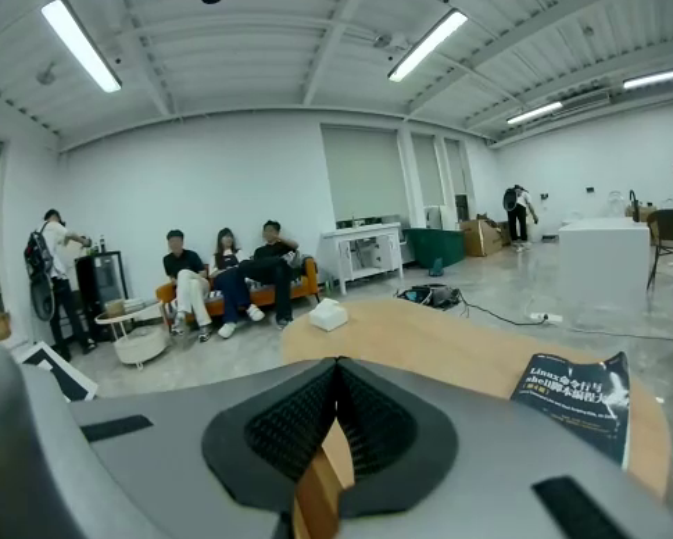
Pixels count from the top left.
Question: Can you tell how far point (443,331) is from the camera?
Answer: 1.8 feet

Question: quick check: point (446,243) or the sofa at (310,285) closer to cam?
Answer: the sofa at (310,285)

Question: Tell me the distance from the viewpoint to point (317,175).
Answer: 9.2 feet

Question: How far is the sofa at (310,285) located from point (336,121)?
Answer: 8.3 feet

